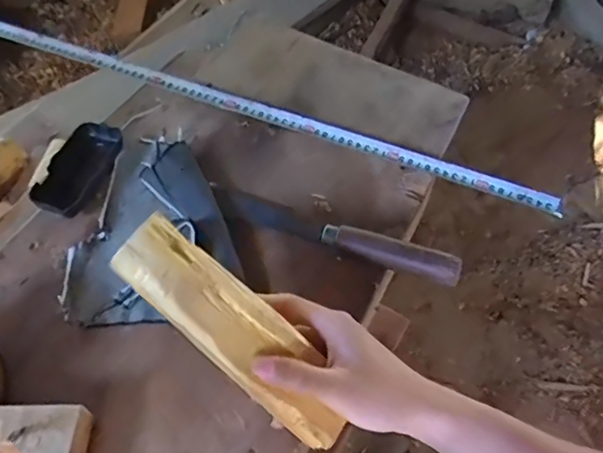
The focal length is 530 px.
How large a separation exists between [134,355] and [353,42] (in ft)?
4.983

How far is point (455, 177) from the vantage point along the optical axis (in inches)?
21.91

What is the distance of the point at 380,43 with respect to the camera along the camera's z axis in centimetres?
169.1

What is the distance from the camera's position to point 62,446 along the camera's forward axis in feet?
1.294

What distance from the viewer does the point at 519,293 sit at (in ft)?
4.083

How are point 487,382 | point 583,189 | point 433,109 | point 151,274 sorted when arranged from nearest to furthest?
point 151,274 < point 433,109 < point 487,382 < point 583,189

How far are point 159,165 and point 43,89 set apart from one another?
141.2 centimetres

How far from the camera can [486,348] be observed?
1.237 meters

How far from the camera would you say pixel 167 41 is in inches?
66.29

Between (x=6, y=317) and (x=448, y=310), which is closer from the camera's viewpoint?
(x=6, y=317)

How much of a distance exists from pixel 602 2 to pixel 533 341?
122.2 cm

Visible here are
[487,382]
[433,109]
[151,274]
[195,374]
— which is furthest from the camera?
[487,382]

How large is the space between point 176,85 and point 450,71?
4.220 feet

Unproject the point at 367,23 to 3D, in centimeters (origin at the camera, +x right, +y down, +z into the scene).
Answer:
(22.0, -67.1, 170.8)

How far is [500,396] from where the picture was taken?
3.771ft

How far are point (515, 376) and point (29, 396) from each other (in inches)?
41.35

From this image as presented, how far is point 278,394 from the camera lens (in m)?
0.380

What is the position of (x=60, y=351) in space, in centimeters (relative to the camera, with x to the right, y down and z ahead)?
(-20.8, 10.7, 46.4)

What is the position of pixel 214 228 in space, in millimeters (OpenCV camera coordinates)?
(-84, 1, 508)

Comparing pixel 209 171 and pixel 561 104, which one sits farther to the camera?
pixel 561 104

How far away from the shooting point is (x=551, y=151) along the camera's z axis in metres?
1.480

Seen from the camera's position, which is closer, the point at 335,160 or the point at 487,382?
the point at 335,160

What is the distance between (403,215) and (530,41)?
144.8 cm
